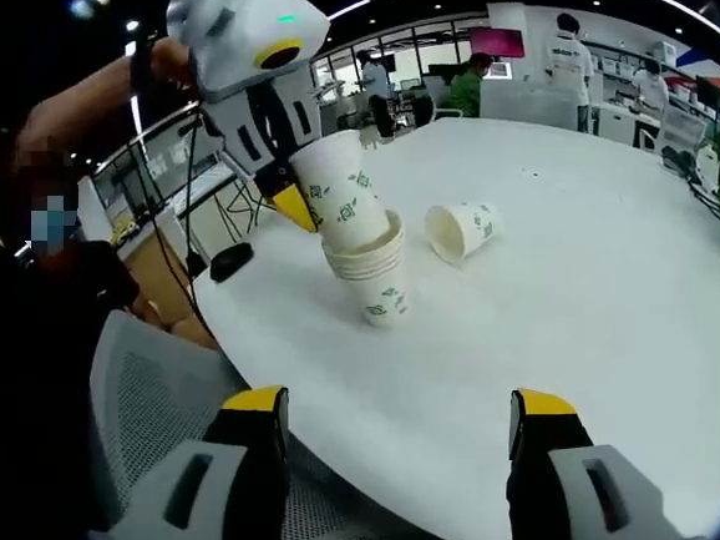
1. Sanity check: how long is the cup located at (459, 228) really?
Roughly 9.8 centimeters.
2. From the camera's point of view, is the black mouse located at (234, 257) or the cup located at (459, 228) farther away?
The black mouse.
